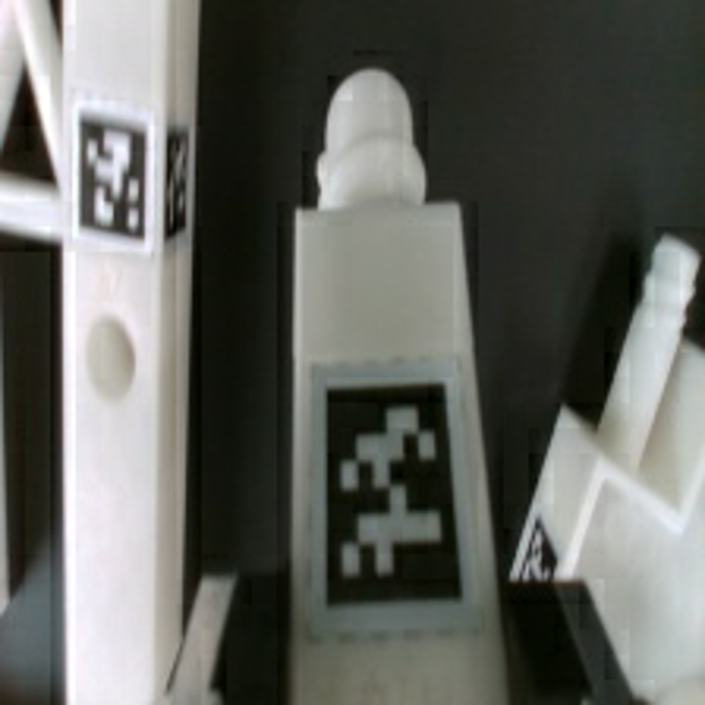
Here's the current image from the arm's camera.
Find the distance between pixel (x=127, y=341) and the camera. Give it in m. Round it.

About 0.16m

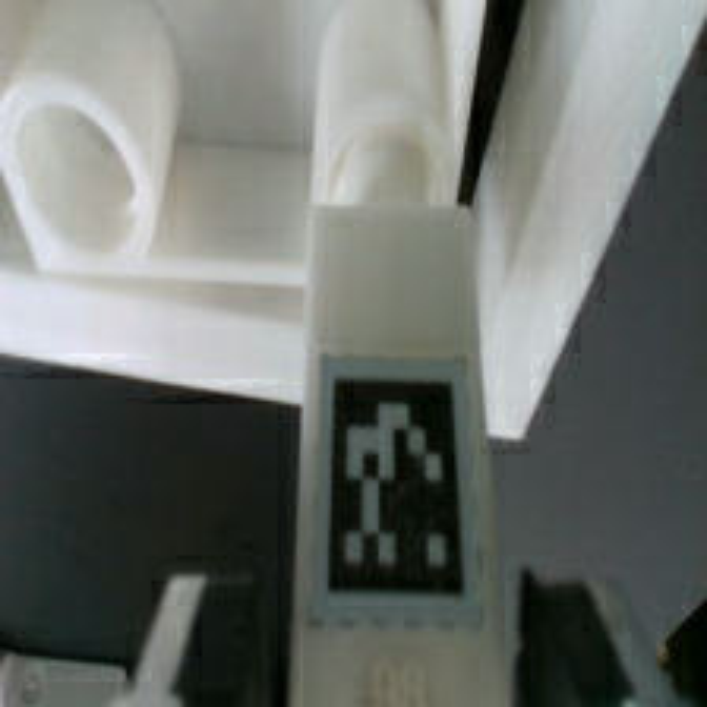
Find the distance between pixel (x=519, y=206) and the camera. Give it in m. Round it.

About 0.12m

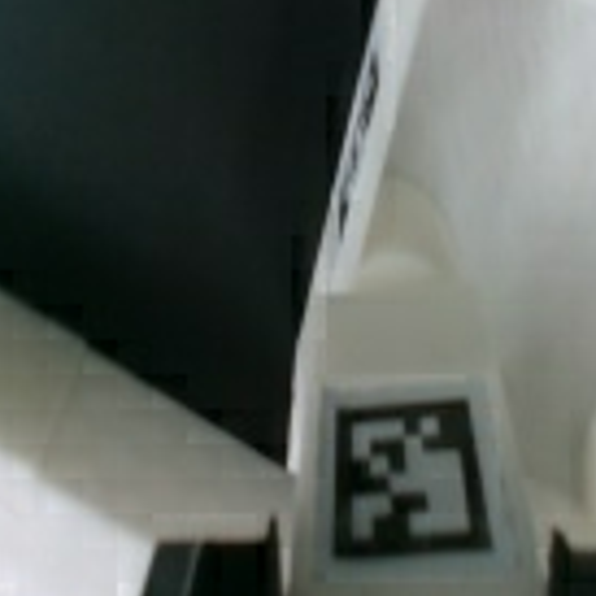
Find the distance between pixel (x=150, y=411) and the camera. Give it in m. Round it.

About 0.16m

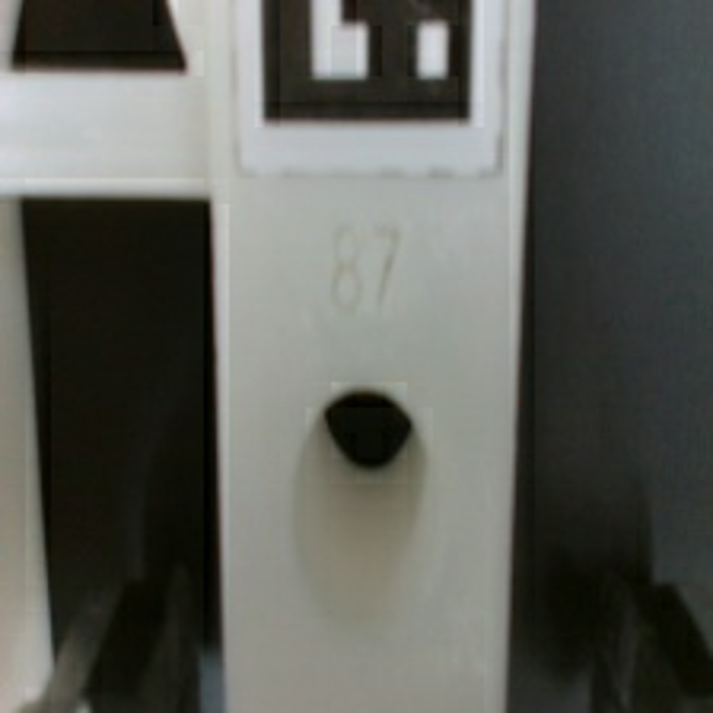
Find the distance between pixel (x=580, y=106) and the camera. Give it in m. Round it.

About 0.08m

